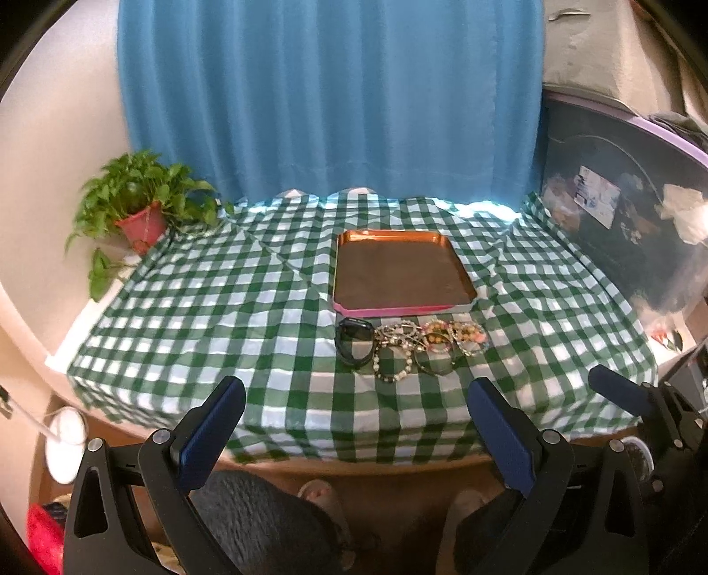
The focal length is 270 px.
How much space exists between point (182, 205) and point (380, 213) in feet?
1.715

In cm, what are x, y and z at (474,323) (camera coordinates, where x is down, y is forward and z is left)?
(4.0, 41.0, -19.2)

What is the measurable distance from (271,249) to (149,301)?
305 millimetres

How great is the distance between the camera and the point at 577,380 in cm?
31.4

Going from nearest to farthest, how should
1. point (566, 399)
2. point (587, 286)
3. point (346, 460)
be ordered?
point (566, 399) < point (346, 460) < point (587, 286)

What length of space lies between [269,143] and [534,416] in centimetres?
86.4

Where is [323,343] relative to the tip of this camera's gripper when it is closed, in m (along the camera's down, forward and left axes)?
(0.031, 0.267, 0.047)

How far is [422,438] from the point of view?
329 millimetres

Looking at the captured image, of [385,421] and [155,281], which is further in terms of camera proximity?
[155,281]

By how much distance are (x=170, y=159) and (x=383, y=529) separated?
123.3 centimetres

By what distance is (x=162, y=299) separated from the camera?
477mm

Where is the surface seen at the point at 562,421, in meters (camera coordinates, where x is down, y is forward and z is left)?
(0.210, 0.329, -0.356)

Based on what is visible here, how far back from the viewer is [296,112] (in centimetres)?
59.7

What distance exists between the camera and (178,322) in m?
0.432

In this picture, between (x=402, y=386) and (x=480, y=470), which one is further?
(x=480, y=470)

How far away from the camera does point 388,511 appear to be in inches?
22.96

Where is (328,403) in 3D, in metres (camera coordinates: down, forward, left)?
(0.133, 0.329, 0.033)

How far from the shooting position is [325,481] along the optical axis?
643 mm

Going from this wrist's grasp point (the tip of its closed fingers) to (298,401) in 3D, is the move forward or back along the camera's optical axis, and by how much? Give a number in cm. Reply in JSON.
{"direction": "forward", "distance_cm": 19.9}

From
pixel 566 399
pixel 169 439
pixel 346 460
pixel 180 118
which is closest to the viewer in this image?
pixel 169 439

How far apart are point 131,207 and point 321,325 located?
0.609 metres

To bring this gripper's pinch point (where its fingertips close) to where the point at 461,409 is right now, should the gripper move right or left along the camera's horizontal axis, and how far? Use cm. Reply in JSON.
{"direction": "right", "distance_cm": 13.7}

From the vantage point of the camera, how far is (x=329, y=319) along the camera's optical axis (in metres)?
0.431

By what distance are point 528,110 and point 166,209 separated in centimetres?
101.3

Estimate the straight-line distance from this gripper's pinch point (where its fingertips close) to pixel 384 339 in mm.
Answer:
270

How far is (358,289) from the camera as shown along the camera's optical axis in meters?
0.488
